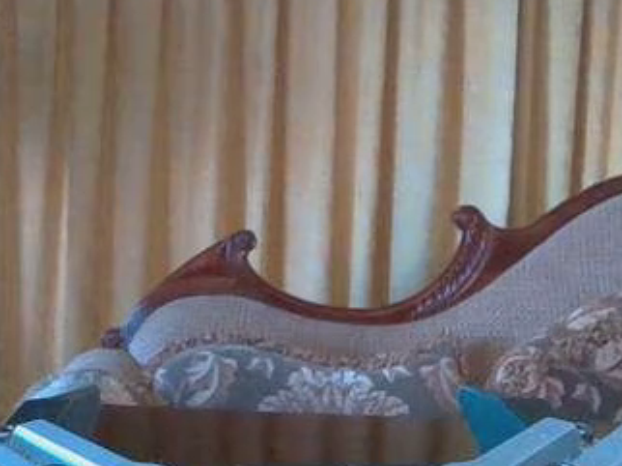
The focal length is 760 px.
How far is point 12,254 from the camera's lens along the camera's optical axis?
239.6cm

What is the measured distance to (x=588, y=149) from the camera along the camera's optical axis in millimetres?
2538

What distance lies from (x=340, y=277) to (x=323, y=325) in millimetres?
607

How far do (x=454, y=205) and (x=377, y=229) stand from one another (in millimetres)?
252

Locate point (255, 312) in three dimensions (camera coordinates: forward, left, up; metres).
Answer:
(1.854, 0.137, -0.192)

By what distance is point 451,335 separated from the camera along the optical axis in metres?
1.78

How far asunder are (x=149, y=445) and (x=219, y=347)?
1.03 m

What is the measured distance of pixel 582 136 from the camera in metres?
2.53

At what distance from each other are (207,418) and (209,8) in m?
1.91

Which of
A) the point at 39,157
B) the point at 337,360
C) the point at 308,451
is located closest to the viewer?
the point at 308,451

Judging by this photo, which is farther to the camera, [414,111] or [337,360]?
[414,111]

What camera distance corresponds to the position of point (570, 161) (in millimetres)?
2514

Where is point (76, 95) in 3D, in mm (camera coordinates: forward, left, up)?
(2372, 754, 441)

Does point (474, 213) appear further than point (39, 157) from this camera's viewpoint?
No

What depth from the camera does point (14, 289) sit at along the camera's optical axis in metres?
2.40

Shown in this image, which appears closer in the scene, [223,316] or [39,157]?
[223,316]

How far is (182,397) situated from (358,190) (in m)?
1.08

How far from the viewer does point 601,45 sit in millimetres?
2501

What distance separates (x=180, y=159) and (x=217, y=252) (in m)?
0.62

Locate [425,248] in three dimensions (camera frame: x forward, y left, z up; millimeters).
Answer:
(2473, -362, -48)

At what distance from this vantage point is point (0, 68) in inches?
92.49

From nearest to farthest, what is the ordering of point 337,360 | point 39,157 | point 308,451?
point 308,451
point 337,360
point 39,157

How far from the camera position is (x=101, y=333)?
2.43 metres
